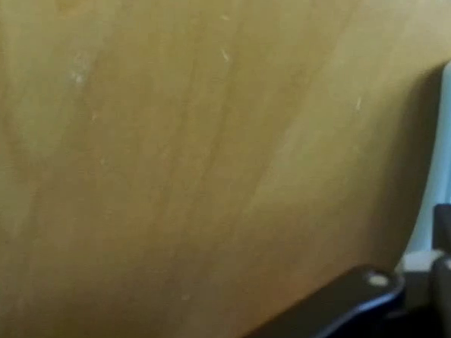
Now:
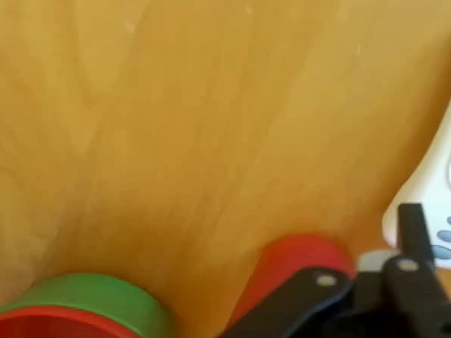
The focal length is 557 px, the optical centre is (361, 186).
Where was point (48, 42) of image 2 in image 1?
out of view
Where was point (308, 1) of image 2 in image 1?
[299, 45]
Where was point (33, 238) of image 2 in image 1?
out of view
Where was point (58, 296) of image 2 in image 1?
out of view
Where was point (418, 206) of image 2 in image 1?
moved
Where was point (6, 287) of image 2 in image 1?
out of view
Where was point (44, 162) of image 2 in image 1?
out of view
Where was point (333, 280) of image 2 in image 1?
on the gripper
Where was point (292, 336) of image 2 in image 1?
on the gripper
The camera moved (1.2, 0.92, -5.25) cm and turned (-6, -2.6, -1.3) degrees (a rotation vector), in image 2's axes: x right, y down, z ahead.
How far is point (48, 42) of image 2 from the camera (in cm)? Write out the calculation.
Same point in image 1: out of view, so can't triangulate
Depth: about 27.1 cm
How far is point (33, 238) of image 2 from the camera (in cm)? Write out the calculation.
Same point in image 1: out of view, so can't triangulate
Depth: about 31.6 cm
